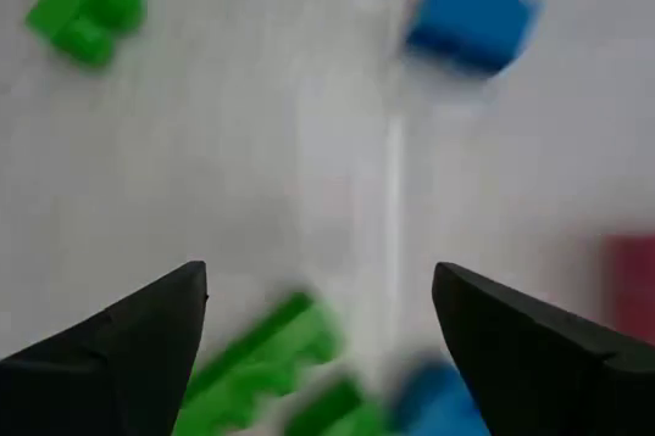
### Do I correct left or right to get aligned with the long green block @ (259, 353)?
Left.

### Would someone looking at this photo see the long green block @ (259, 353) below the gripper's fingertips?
Yes.

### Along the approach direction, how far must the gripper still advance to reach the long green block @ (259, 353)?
About 9.4cm.

